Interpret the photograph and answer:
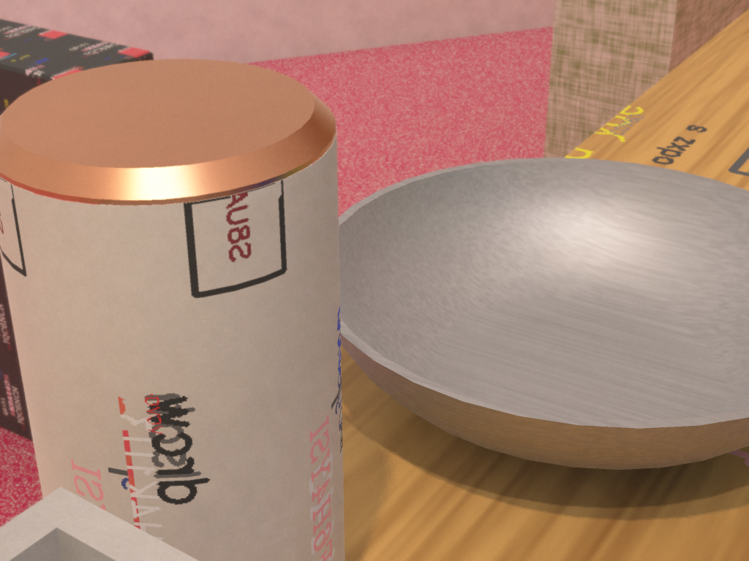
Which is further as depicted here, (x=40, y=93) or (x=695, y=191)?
(x=695, y=191)

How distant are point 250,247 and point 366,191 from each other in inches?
91.05

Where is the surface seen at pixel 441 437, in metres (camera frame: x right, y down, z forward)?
(0.019, 0.045, 0.336)

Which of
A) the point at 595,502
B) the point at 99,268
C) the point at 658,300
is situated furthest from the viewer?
the point at 658,300

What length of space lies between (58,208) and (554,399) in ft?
0.610

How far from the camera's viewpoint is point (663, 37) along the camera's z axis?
74.18 inches

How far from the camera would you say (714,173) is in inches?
19.65

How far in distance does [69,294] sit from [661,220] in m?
0.247

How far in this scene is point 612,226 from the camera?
40.7 cm

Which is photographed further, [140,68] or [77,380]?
[140,68]

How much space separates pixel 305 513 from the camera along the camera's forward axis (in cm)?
24.4

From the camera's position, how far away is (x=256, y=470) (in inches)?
9.04

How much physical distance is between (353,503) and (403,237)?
0.109 metres

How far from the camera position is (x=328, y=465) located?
0.248 meters

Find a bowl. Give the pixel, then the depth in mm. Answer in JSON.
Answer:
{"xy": [556, 308], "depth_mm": 392}

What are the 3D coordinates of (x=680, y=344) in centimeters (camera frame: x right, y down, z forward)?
(9.6, 2.0, 37.2)

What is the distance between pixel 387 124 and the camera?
9.354ft

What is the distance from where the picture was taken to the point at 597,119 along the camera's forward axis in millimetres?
2005
